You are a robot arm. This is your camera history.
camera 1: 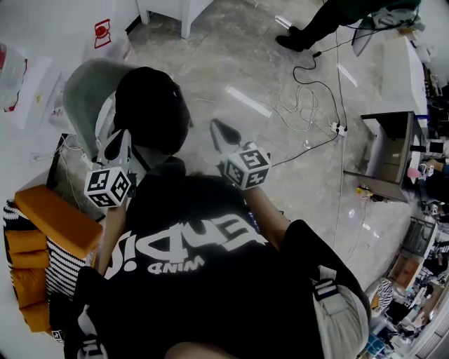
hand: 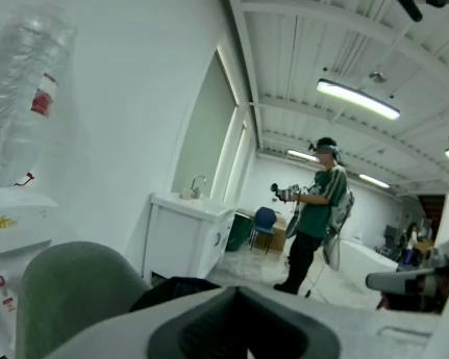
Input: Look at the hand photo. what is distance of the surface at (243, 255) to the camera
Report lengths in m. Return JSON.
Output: {"answer_m": 2.4}
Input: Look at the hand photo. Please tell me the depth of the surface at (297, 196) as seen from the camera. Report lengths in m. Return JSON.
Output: {"answer_m": 1.4}
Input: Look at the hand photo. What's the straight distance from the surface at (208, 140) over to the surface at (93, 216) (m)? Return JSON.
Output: {"answer_m": 1.8}
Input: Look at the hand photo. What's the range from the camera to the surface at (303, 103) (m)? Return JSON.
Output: {"answer_m": 2.9}
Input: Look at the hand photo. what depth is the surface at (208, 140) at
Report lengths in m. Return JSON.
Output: {"answer_m": 2.3}
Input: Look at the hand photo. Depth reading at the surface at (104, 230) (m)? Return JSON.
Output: {"answer_m": 0.8}
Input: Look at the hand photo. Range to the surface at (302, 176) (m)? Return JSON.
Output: {"answer_m": 4.3}
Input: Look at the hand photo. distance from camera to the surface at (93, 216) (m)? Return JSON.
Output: {"answer_m": 0.7}
